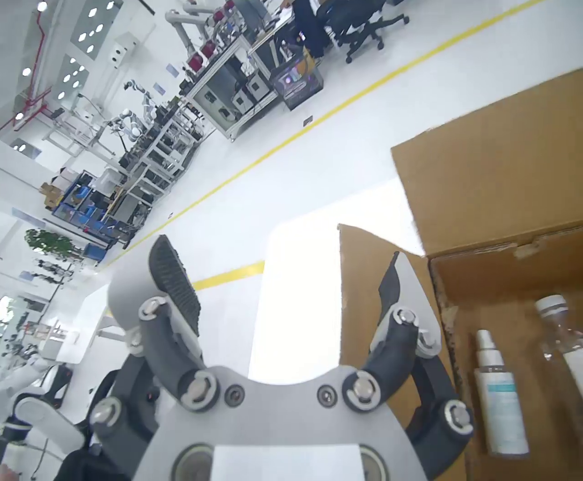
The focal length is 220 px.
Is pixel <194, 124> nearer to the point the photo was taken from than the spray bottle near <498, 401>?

no

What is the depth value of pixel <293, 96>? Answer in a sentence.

From the lens, pixel <293, 96> is about 243 cm away.

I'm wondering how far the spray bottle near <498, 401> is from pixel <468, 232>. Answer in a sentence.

Pixel <468, 232> and the spray bottle near <498, 401> sit about 22 cm from each other.

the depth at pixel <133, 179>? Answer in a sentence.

Pixel <133, 179> lies at roughly 428 cm from the camera.

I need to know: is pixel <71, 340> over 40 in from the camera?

yes

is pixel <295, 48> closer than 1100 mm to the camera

no

